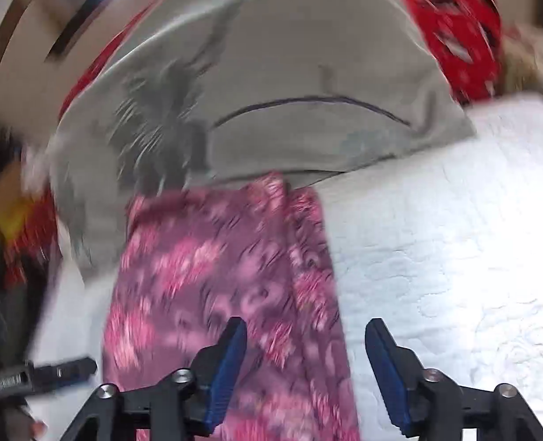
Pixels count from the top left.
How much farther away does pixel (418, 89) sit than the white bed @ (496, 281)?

7.0 cm

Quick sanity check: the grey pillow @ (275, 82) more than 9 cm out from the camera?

yes

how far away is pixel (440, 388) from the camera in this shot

5.7 cm

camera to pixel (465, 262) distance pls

13.7 cm

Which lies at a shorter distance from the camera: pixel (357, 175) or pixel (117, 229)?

pixel (357, 175)

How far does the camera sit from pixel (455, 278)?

13.5 cm

